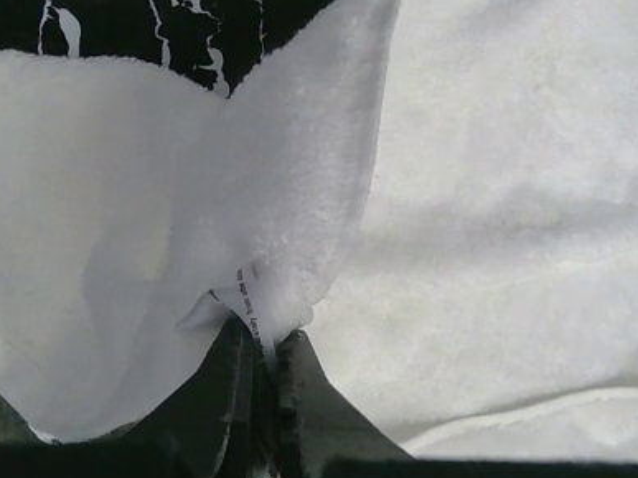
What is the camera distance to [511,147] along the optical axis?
1.256 feet

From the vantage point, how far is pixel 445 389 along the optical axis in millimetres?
378

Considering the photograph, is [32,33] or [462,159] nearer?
[32,33]

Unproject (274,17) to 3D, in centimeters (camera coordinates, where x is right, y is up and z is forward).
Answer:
(-2.3, 11.3, 33.0)

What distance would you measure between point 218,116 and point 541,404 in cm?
26.4

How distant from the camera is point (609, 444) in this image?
434 millimetres

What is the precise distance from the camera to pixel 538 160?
39.1cm

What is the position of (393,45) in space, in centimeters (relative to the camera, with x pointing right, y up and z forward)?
(3.7, 9.7, 32.9)

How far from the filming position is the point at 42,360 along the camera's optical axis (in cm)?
28.1

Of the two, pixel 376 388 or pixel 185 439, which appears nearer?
pixel 185 439

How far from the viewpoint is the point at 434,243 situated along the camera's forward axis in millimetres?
364

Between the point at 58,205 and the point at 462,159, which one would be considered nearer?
the point at 58,205

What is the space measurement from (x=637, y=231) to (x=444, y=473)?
0.437m

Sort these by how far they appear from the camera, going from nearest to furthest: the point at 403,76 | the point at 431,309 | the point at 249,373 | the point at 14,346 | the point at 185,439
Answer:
the point at 185,439 → the point at 249,373 → the point at 14,346 → the point at 403,76 → the point at 431,309

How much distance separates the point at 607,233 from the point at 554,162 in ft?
0.193

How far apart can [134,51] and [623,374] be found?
36.6 centimetres

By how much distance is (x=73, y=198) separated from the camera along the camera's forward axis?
28.5 centimetres

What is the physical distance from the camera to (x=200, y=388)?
9.9 centimetres

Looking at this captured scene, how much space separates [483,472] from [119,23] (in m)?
0.307

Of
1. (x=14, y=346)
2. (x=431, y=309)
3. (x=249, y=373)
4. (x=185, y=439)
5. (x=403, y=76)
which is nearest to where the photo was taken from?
(x=185, y=439)

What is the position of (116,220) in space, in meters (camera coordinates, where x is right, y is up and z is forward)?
(-0.094, 0.009, 0.292)

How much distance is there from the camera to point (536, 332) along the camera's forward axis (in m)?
0.401

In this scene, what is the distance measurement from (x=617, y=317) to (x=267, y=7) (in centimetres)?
29.5
